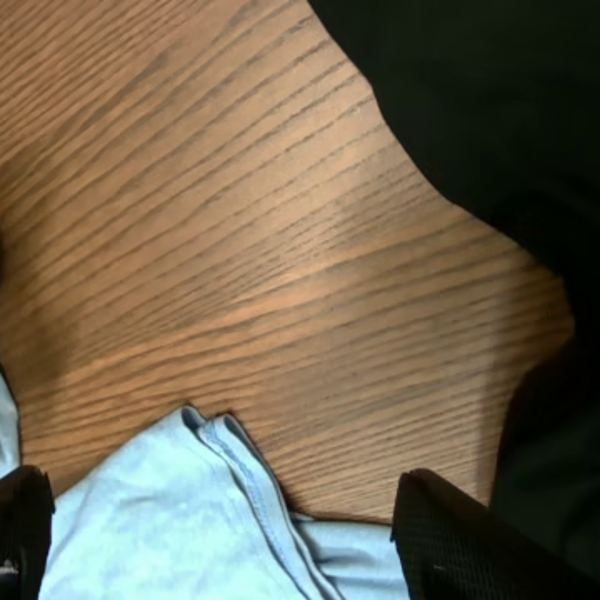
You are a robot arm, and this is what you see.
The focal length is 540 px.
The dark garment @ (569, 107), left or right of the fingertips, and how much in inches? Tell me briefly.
For the dark garment @ (569, 107): 4.7 in to the right.

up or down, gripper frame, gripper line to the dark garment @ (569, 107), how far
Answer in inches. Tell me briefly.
Estimate: 2.1 in up.

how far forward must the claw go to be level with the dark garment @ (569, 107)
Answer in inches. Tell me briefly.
5.0 in.

